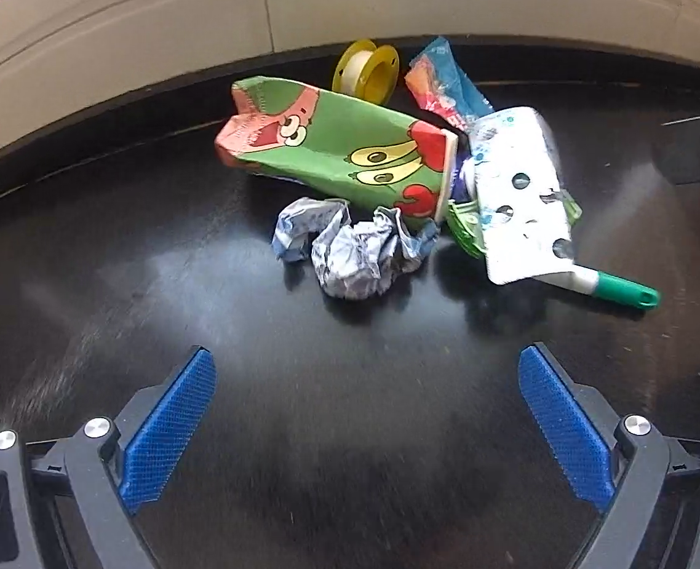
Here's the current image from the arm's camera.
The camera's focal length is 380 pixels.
> Looking at this photo, what's the depth of point (61, 175)?
0.250m
> If you measured straight from point (593, 215) to point (414, 427) with a ruler, what would you get?
0.177m
> What margin of depth does point (593, 215) have over point (322, 417)?
0.047m
> Which is nearer to us in this shot, point (175, 109) or point (414, 427)?
point (414, 427)
> How far apart, point to point, are point (284, 506) and point (61, 175)?
0.311m
